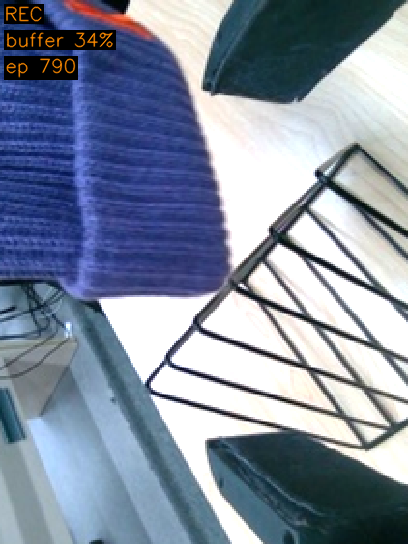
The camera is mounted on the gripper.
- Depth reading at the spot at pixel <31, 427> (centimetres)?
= 199.3
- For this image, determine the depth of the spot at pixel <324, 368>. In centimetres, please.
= 34.9
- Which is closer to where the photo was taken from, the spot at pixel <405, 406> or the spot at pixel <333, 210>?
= spot at pixel <405, 406>
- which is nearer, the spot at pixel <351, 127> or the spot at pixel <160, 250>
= spot at pixel <160, 250>
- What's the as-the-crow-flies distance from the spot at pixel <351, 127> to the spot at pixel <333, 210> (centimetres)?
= 6.6
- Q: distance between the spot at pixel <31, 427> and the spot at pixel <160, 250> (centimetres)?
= 217.6
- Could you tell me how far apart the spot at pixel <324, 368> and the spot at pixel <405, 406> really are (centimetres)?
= 6.9
